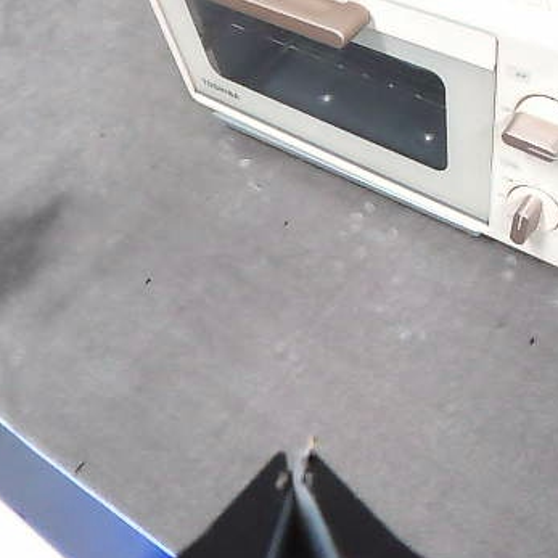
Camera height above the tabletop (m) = 0.463
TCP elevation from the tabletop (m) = 0.336
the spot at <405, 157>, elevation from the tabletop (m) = 0.068
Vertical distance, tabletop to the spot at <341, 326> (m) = 0.000
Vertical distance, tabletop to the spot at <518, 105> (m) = 0.160
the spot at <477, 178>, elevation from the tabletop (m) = 0.081
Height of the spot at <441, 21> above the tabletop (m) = 0.200
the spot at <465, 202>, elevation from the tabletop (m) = 0.050
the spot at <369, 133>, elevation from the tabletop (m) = 0.073
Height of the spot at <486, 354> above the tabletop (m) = 0.000
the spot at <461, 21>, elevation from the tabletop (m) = 0.203
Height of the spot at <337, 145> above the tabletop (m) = 0.048
